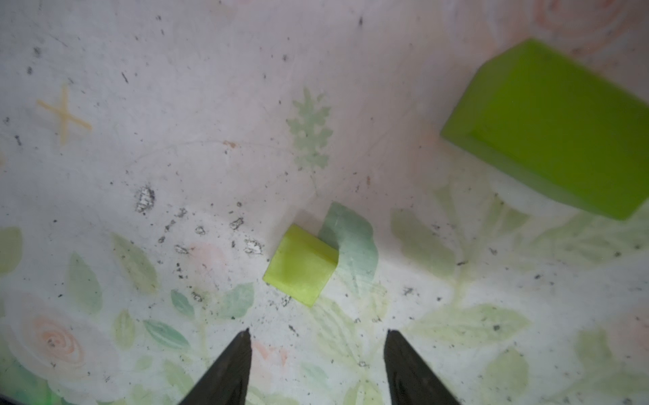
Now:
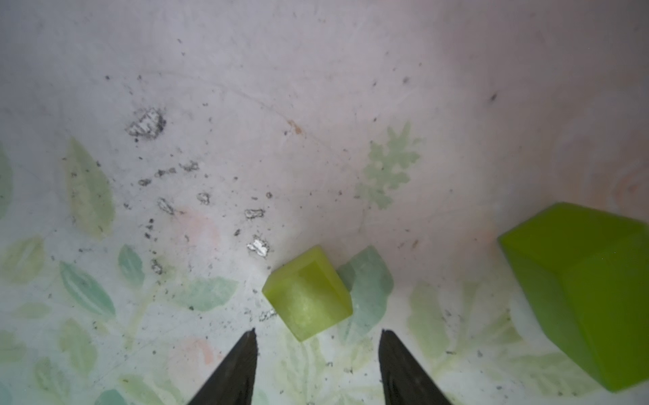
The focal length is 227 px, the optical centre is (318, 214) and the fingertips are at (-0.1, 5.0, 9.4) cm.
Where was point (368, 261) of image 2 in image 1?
[339, 216]
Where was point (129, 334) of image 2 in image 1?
[204, 356]
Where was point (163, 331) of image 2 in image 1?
[223, 344]
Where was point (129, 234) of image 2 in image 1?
[170, 281]
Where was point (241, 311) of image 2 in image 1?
[267, 304]
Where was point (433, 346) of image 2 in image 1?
[441, 264]
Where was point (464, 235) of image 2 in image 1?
[408, 148]
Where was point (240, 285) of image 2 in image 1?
[255, 283]
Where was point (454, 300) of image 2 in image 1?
[434, 211]
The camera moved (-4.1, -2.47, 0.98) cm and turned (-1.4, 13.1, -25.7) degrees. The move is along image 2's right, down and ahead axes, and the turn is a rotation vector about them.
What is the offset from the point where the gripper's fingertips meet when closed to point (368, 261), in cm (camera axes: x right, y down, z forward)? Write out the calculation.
Match in image 1: (339, 216)
Lens distortion: small
Corrected for the turn = (339, 216) rotated by (1.4, -13.1, 25.7) degrees = (287, 208)
Parallax in x = 287 − 368 = -81 px
Pixels from centre = 287 − 318 = -31 px
Depth = (focal length × move right − pixels from centre × move ahead) ÷ parallax = (227 × (-4.1) − (-31) × 0.98) ÷ (-81) = (-930.7 − (-30.38)) ÷ (-81) = -900.32 ÷ (-81) = 11.1 cm
Right of the camera = (x − centre x) × depth ÷ focal length = (368 − 318) × 11.1 ÷ 227 = 2.4 cm
Down from the camera = (y − centre y) × depth ÷ focal length = (261 − 214) × 11.1 ÷ 227 = 2.3 cm
Offset = (right, down, depth) − fingertips = (2.4, 2.3, 11.1) − (-0.1, 5.0, 9.4) = (2.5, -2.7, 1.7) cm
Would closing now pinch that exact spot? no
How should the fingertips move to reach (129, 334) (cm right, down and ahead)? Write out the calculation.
Match in image 1: (204, 356)
Lens distortion: small, but non-square pixels can throw off triangulation
Depth ≈ 13.0 cm
Right of the camera ≈ -10.8 cm
Down from the camera ≈ 6.4 cm
Offset = (right, down, depth) − fingertips = (-10.8, 6.4, 13.0) − (-0.1, 5.0, 9.4) = (-10.7, 1.4, 3.6) cm
Would closing now pinch that exact spot? no
